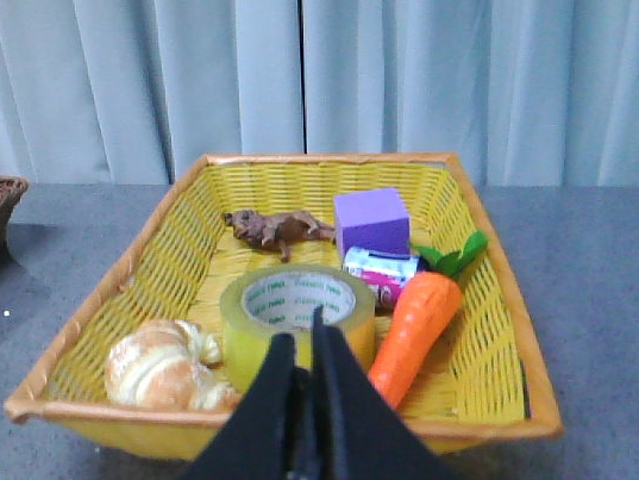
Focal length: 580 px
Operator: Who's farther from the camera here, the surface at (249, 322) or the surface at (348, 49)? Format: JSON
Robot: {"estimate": "surface at (348, 49)"}
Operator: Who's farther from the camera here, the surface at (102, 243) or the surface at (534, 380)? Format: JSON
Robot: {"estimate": "surface at (102, 243)"}
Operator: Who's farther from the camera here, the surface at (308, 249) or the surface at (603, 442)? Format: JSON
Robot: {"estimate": "surface at (308, 249)"}
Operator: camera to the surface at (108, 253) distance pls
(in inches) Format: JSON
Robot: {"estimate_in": 24}
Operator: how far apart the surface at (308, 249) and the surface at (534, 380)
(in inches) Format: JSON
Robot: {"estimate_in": 12}
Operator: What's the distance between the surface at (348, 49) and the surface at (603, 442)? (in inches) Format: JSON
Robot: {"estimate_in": 20}
